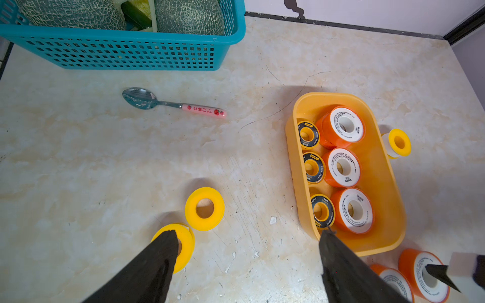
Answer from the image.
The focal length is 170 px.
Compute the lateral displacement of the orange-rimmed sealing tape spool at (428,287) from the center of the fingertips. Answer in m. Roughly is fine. 0.30 m right
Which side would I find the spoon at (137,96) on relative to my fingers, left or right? left
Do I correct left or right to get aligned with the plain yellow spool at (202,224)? left
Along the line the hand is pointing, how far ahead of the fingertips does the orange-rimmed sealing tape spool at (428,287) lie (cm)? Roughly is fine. approximately 8 cm
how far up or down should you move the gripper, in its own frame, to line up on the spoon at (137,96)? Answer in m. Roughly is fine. 0.03 m up
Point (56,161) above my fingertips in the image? yes
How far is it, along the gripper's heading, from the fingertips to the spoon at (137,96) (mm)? approximately 228 mm
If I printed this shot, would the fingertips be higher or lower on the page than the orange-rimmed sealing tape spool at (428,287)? higher
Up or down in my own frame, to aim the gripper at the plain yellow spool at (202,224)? down
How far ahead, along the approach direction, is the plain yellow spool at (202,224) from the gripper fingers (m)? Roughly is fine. approximately 0.10 m
